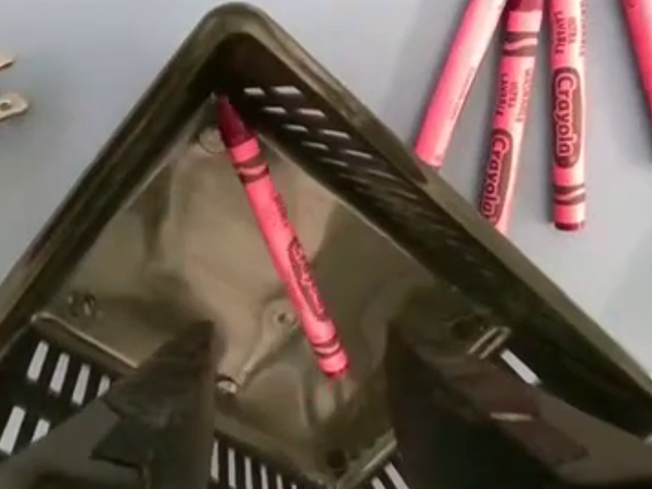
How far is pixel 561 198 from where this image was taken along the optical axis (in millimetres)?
191

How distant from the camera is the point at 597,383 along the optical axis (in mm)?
171

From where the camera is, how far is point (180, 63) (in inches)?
3.81

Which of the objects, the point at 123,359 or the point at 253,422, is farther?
the point at 253,422

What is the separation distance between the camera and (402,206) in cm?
14.6

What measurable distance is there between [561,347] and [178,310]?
0.107 meters

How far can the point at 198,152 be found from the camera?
0.157 m

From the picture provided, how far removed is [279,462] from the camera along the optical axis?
0.201 m

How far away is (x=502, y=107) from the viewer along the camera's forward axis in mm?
174

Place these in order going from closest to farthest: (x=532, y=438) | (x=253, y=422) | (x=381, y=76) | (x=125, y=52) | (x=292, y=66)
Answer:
(x=532, y=438), (x=292, y=66), (x=125, y=52), (x=381, y=76), (x=253, y=422)

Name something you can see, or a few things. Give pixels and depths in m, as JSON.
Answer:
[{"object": "black basket", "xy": [116, 277], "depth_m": 0.162}]

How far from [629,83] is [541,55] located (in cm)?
3.1

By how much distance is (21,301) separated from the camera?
112 millimetres

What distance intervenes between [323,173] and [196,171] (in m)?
0.034

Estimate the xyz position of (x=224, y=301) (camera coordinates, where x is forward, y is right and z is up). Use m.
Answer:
(0.175, -0.031, -0.017)

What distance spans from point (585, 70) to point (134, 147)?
0.136m

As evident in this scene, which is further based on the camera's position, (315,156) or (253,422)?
(253,422)

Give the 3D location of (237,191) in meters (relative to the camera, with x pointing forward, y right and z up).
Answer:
(0.164, -0.025, 0.015)
